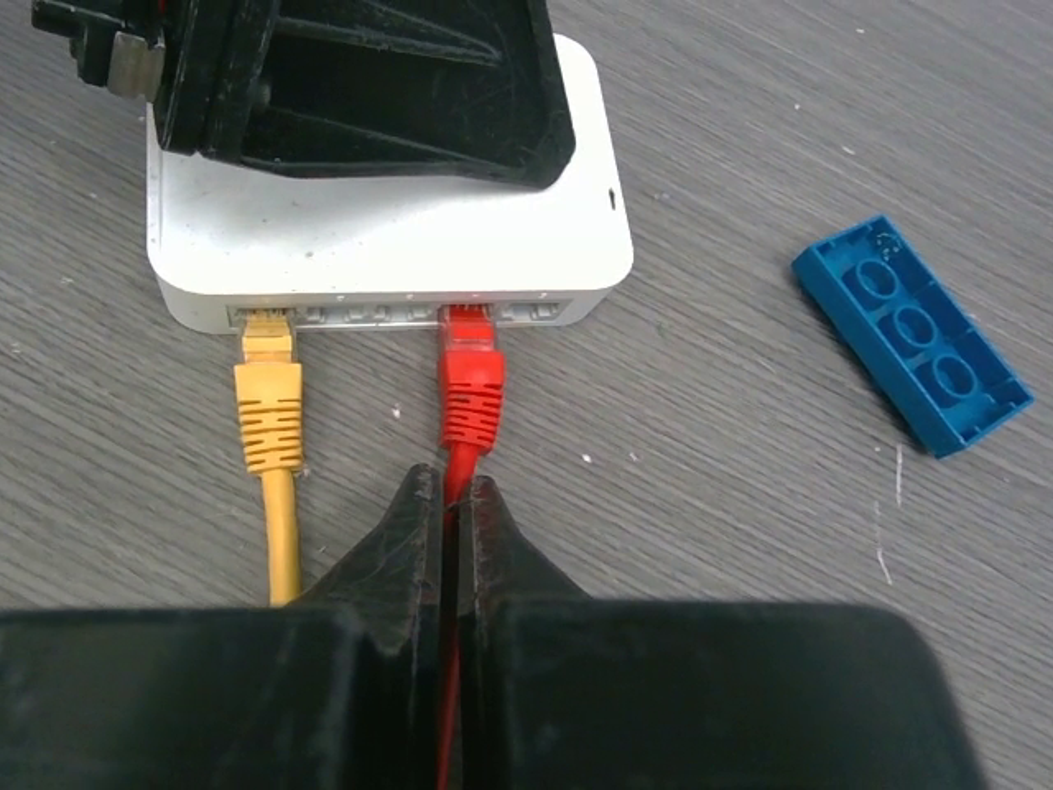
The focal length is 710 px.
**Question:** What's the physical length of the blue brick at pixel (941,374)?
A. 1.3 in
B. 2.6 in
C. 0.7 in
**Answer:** B

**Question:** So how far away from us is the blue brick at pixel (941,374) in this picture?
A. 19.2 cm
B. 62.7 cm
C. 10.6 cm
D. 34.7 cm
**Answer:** A

